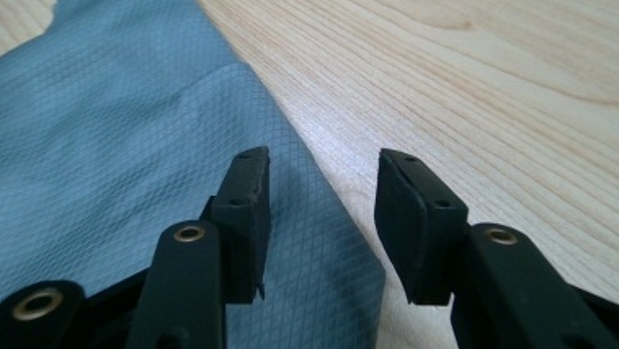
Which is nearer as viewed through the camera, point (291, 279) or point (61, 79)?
point (291, 279)

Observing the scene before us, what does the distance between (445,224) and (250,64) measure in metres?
0.115

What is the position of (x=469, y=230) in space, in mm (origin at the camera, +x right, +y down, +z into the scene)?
(32, 11, 74)

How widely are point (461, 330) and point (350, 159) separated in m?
0.075

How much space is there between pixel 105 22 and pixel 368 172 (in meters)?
0.151

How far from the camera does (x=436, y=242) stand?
0.076 metres

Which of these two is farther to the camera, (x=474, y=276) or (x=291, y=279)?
(x=291, y=279)

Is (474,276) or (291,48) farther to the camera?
(291,48)

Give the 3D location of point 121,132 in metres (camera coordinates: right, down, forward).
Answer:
(-0.079, -0.017, 0.144)

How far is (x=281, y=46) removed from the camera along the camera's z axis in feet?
0.526

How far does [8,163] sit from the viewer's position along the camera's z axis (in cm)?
14.0

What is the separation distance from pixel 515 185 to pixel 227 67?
0.400 feet

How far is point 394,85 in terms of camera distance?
0.490ft

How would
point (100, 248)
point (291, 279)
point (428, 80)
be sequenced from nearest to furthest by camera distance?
point (291, 279) < point (100, 248) < point (428, 80)

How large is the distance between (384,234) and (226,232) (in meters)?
0.045

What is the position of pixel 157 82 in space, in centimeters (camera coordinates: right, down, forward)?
(-6.8, -4.1, 15.5)

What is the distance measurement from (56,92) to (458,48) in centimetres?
18.1

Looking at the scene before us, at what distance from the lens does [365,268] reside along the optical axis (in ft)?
0.354

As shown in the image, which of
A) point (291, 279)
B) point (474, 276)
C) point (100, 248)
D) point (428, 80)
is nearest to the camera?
point (474, 276)

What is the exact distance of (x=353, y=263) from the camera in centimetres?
10.4

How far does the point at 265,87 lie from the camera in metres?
0.151

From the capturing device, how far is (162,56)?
0.161 meters

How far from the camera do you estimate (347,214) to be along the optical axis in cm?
12.4
